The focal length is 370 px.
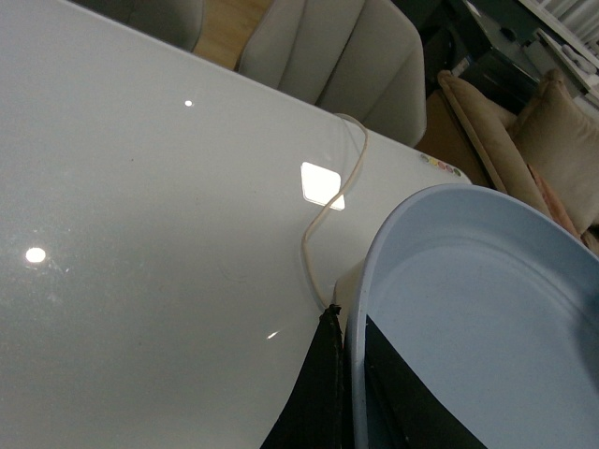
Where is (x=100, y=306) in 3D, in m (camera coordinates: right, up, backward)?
(-0.182, -0.070, -0.339)

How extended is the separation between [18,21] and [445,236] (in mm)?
595

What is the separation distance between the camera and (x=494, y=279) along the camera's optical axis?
0.559ft

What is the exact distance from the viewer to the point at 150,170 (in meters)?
0.455

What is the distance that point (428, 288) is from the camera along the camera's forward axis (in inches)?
5.72

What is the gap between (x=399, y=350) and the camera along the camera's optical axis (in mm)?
122

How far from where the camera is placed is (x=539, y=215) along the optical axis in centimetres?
17.0

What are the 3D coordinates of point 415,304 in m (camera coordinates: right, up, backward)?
(0.042, -0.027, -0.137)

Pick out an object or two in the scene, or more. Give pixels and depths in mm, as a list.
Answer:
- plate (477, 319): 153 mm

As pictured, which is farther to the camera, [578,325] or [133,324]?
[133,324]

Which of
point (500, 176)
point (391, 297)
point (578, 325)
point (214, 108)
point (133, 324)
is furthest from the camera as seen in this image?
point (500, 176)

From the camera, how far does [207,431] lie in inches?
12.99

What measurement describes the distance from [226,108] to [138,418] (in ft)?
1.484

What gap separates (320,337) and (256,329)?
0.342m

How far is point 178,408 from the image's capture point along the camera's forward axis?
328 mm

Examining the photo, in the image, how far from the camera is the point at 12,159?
374 millimetres

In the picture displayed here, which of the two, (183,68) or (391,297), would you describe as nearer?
(391,297)
